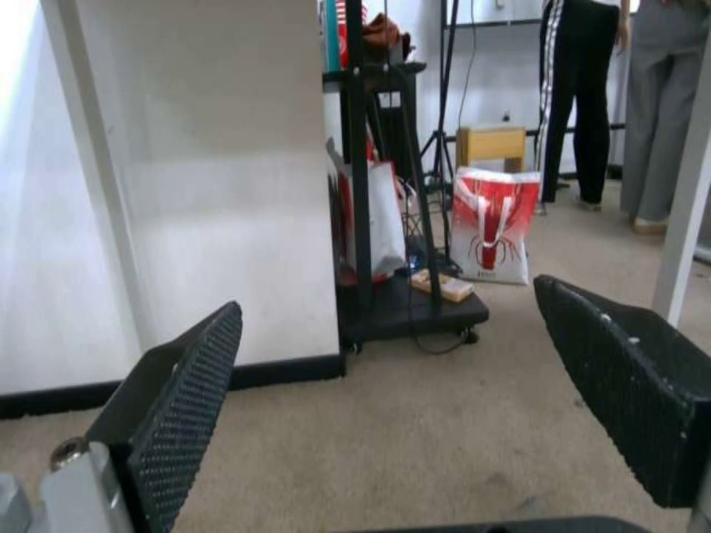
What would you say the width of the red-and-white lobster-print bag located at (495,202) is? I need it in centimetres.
26.5cm.
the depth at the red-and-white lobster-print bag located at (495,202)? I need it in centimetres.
130.3cm.
